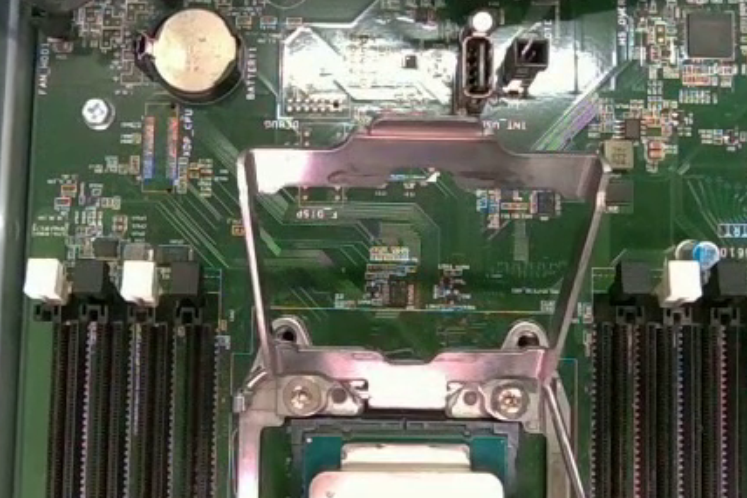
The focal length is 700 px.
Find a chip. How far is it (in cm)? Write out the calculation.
Location: (711, 39)
Endpoints: (686, 35), (733, 35)
Size in pixels = 733 - 686 = 47 px
Physical size ~ 1.1 cm
Distance from the camera = focal length * physical size / size in pixels = 700 * 1.1 / 47 = 16.4 cm
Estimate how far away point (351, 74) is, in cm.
16.6
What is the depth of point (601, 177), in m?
0.161
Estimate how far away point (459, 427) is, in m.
0.153
